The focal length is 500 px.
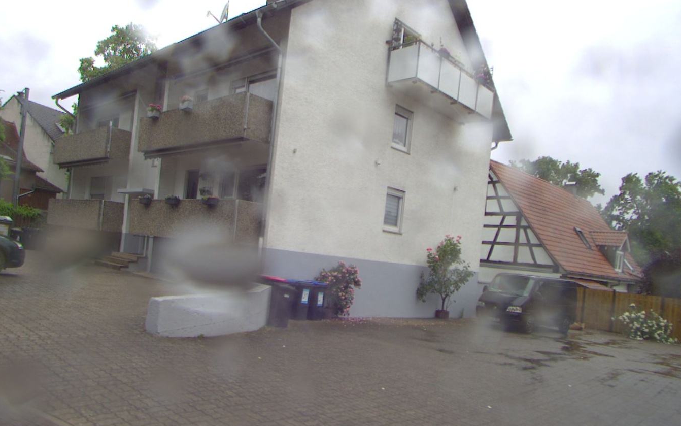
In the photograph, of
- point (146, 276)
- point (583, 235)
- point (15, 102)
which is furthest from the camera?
point (15, 102)

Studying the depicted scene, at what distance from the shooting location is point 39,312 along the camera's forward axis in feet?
23.7

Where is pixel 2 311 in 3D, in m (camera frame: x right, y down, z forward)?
(-4.86, 1.36, 6.90)

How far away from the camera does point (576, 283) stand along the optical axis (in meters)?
25.4

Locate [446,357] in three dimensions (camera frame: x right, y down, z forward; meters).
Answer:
(2.28, 3.02, 10.78)

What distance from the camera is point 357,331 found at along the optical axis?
13.2 meters

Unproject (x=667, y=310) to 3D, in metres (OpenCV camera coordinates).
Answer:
(14.31, 4.14, 22.41)

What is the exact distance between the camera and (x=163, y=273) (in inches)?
710

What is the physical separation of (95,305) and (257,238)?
5.56 m

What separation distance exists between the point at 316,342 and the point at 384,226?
26.6 feet

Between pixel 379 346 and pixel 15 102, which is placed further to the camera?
pixel 15 102

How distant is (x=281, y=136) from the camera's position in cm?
1374

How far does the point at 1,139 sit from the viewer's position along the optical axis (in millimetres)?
8808

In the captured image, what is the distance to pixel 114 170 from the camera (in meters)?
22.2

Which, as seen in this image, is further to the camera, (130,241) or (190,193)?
(130,241)

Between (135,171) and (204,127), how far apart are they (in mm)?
6837

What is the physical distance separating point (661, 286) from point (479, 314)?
10404 mm

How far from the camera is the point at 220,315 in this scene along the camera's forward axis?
27.0 feet

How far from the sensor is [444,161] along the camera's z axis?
65.0 feet

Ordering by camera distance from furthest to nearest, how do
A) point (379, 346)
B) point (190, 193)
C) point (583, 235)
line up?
1. point (583, 235)
2. point (190, 193)
3. point (379, 346)

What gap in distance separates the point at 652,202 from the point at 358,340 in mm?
64283

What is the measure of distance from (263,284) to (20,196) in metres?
31.6

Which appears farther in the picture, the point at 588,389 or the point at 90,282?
the point at 90,282
